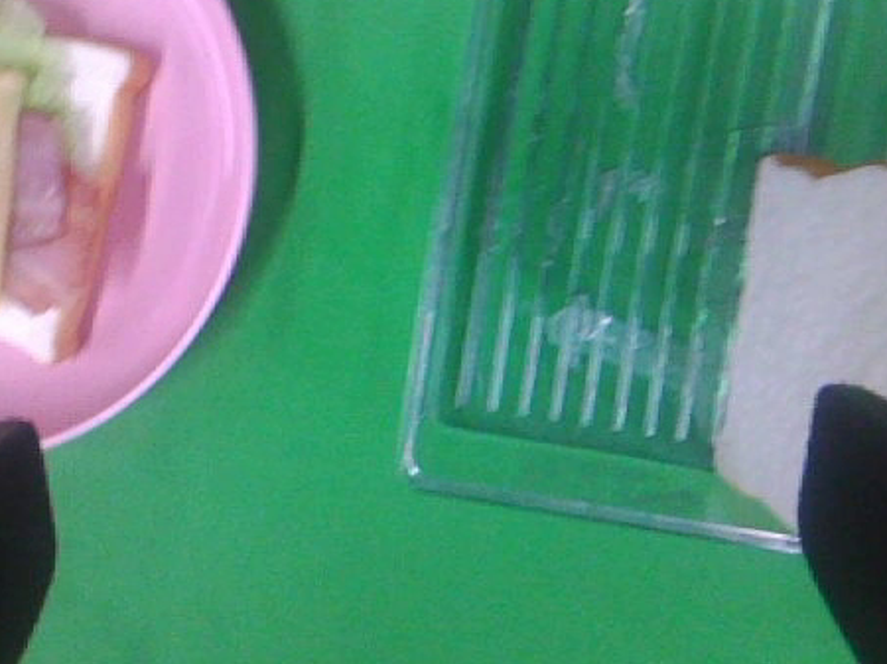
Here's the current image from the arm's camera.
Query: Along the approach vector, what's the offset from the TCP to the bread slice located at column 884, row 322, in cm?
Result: 11.9 centimetres ahead.
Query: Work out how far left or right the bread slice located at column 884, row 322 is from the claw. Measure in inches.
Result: 4.8 inches right.
